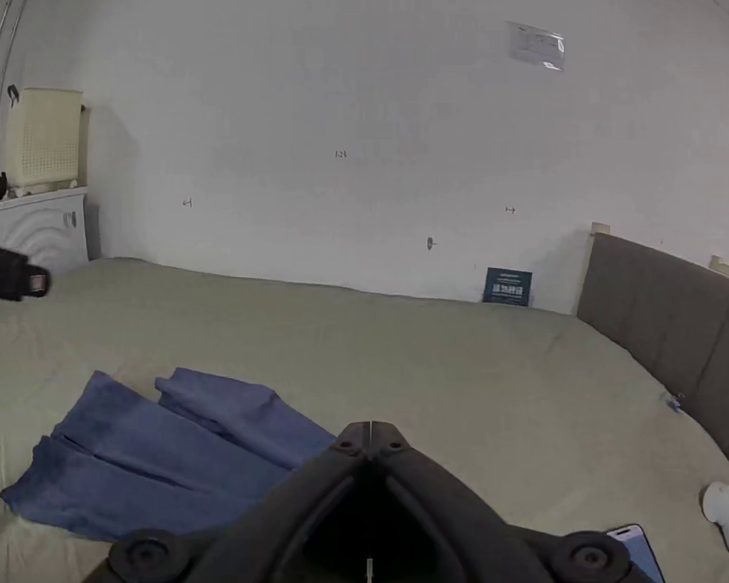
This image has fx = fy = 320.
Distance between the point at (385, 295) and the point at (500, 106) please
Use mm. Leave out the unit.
773
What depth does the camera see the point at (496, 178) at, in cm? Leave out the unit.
100.2
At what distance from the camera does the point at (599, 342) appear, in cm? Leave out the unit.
73.1
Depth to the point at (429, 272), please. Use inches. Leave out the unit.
44.5
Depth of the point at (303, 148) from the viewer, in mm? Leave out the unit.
1054
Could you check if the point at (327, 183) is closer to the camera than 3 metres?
Yes
